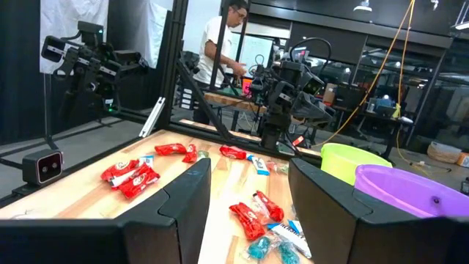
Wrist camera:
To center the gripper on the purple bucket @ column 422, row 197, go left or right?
Right

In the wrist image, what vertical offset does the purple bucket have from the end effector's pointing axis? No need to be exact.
Down: 19 centimeters

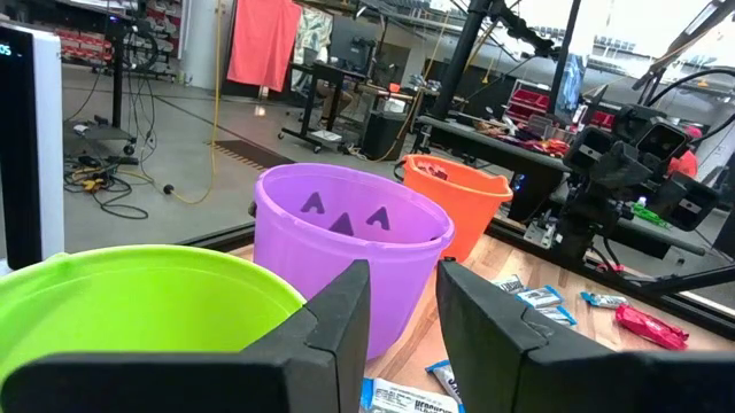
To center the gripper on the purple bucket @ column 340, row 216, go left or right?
Left

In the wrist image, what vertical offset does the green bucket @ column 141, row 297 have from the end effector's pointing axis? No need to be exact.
Down: 6 centimeters

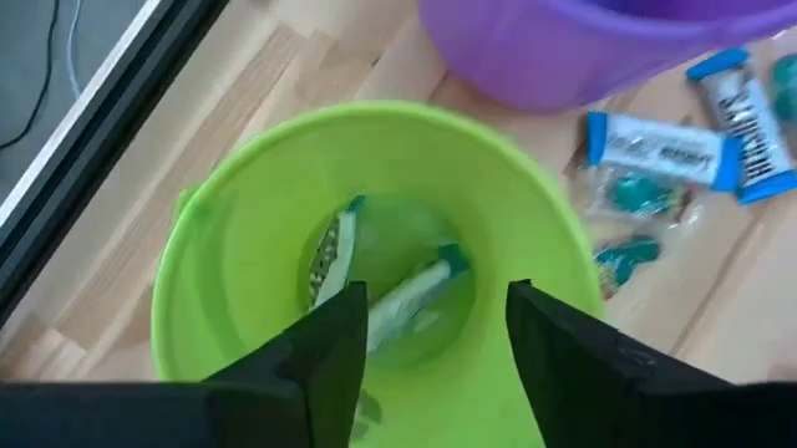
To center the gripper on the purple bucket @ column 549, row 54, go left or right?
Right

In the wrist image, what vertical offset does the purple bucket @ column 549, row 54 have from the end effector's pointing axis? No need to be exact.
Up: 6 centimeters

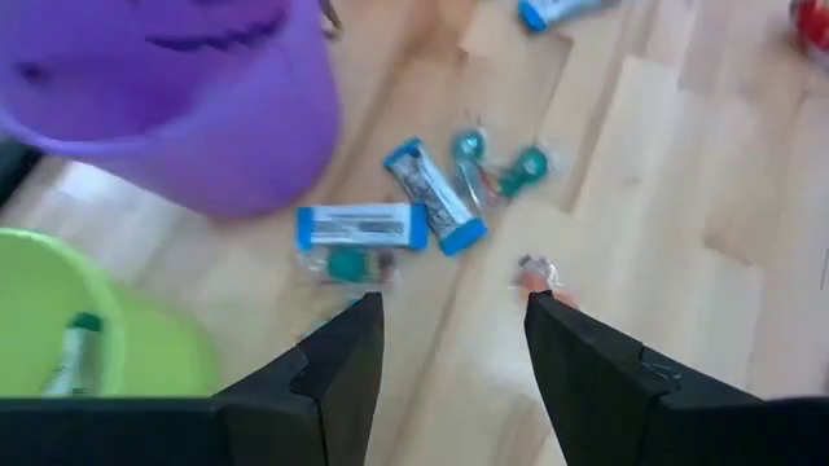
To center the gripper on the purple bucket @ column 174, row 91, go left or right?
Left

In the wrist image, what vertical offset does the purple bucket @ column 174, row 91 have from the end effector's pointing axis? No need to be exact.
Up: 5 centimeters

